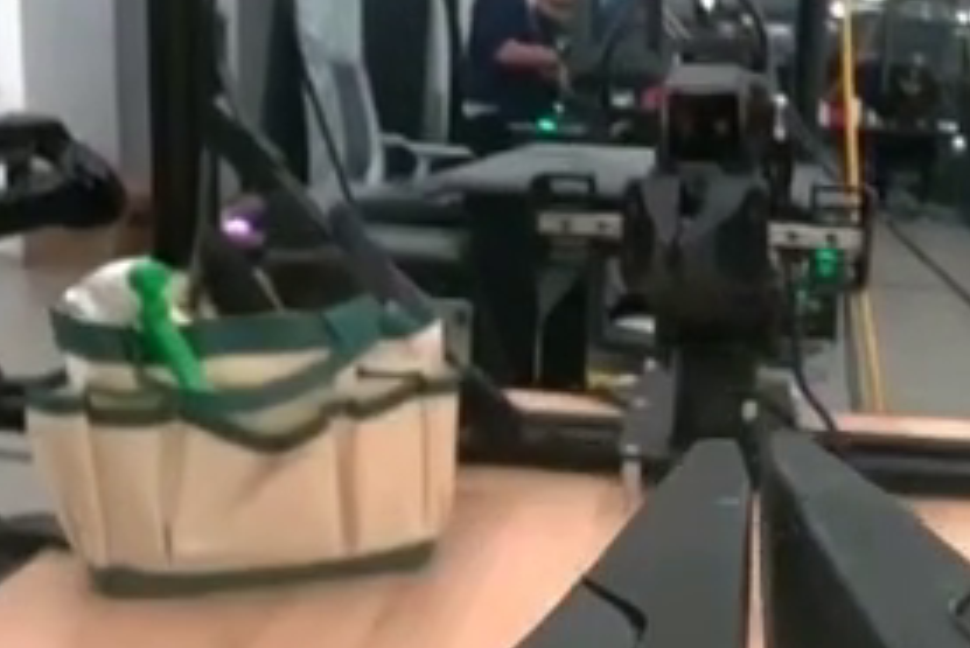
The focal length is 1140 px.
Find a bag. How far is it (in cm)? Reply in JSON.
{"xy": [253, 478], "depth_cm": 54.3}
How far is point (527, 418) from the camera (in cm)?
78.1
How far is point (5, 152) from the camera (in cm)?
90.4
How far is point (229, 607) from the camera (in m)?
0.552
